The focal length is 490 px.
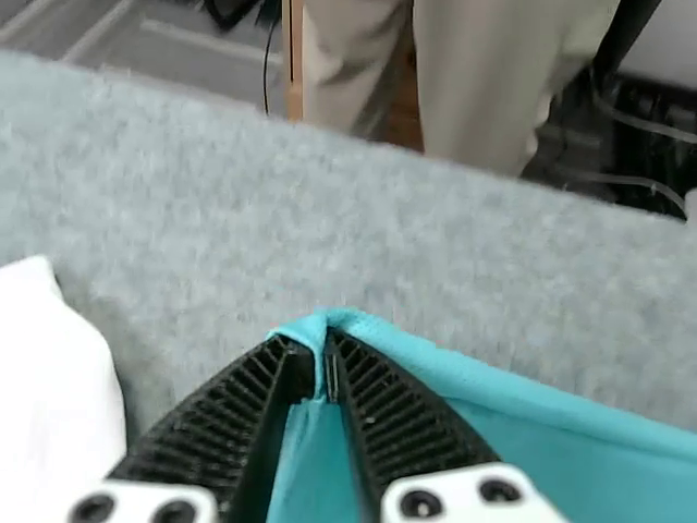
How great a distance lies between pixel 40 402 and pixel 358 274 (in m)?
0.151

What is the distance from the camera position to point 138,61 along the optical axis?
131.3cm

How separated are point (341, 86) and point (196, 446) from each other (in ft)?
1.400

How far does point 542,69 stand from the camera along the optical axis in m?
0.403

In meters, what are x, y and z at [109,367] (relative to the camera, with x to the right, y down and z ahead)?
(-0.096, 0.048, 0.213)

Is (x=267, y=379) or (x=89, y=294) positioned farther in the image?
(x=89, y=294)

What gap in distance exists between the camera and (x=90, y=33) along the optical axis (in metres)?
1.375

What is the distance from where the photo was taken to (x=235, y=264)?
0.258 m

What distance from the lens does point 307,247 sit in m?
0.265

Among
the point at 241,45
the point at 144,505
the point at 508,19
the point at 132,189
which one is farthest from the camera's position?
the point at 241,45

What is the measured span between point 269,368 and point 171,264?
0.158 metres

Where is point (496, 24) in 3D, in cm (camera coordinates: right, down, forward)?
(12.0, -17.3, 37.2)

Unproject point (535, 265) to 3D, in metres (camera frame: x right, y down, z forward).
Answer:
(0.103, 0.005, 0.256)

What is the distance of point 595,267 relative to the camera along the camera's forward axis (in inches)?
10.05

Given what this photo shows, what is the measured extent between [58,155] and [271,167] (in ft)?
0.428

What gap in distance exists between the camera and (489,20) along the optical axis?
37.0 centimetres

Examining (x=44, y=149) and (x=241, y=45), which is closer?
(x=44, y=149)

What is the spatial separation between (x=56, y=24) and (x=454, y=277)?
1569 millimetres

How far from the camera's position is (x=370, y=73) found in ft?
1.492

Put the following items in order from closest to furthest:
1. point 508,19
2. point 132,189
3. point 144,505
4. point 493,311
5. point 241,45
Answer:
point 144,505 → point 493,311 → point 132,189 → point 508,19 → point 241,45

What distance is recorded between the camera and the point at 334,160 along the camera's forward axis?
30.5 cm

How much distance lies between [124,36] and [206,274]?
1368 mm

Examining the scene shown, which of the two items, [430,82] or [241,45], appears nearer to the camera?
[430,82]
